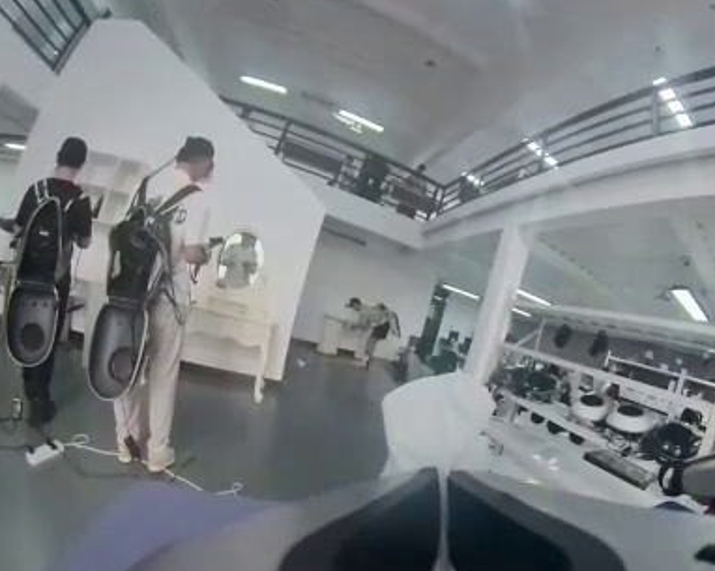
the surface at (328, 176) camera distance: 5.0 meters
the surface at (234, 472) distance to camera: 1.5 meters
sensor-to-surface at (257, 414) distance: 2.4 meters
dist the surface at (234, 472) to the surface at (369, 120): 7.9 meters
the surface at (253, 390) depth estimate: 2.9 meters
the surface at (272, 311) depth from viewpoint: 3.1 meters
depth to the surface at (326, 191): 4.6 meters
